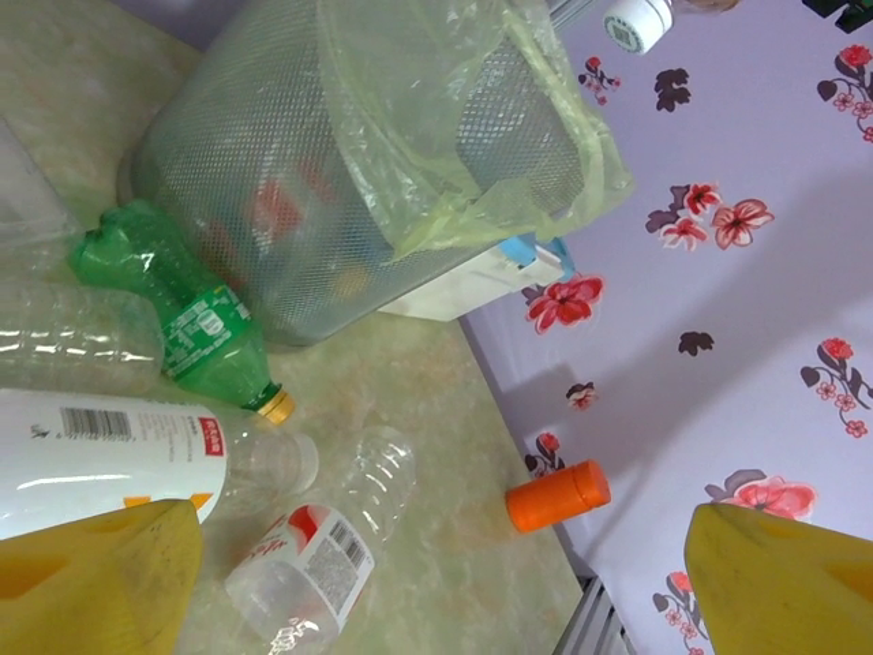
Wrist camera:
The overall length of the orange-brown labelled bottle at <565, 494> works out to 0.118 m.
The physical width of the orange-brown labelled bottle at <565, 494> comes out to 0.049 m.
